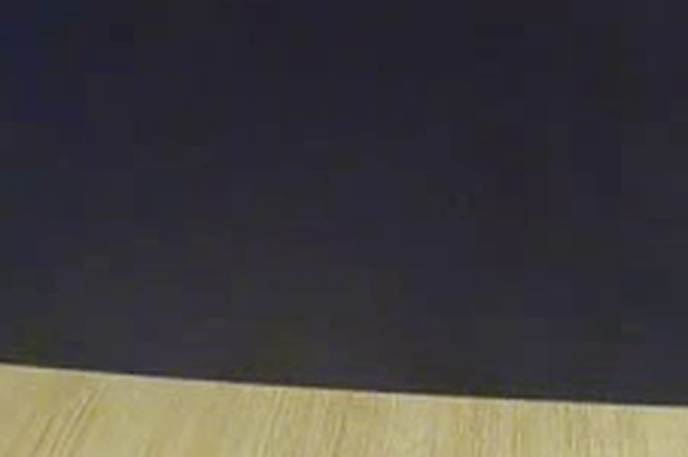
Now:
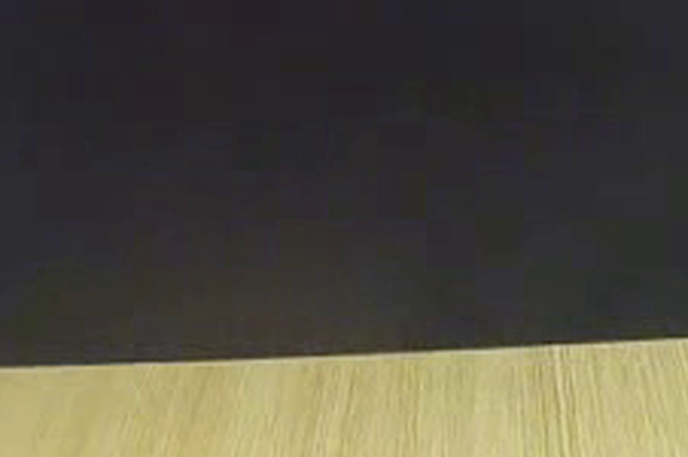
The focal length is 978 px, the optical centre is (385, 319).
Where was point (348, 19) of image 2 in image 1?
[628, 37]
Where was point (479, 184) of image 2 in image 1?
out of view
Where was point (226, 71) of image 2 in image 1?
[471, 75]
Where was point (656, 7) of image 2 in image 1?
out of view
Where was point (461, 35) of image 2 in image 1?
out of view
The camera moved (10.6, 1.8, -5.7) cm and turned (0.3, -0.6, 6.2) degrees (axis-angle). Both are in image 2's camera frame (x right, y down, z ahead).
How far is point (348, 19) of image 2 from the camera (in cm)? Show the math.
In image 1: (628, 37)
Lens distortion: too large to triangulate
Estimated depth ≈ 43.2 cm
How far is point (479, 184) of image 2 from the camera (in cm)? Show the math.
In image 1: out of view, so can't triangulate
Estimated depth ≈ 50.2 cm
